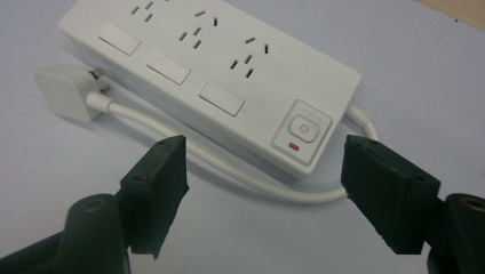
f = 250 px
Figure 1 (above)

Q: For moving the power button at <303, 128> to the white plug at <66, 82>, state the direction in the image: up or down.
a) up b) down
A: a
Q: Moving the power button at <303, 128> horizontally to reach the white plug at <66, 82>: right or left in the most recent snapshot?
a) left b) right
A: a
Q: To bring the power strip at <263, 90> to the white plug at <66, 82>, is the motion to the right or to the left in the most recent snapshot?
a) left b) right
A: a
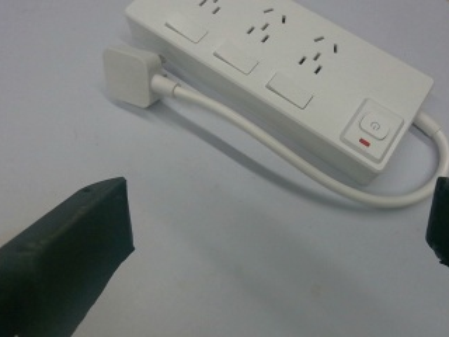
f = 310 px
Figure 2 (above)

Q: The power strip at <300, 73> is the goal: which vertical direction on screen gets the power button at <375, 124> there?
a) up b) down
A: a
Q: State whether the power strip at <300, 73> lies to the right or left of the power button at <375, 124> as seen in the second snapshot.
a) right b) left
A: b
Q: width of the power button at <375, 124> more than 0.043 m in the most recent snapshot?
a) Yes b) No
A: b
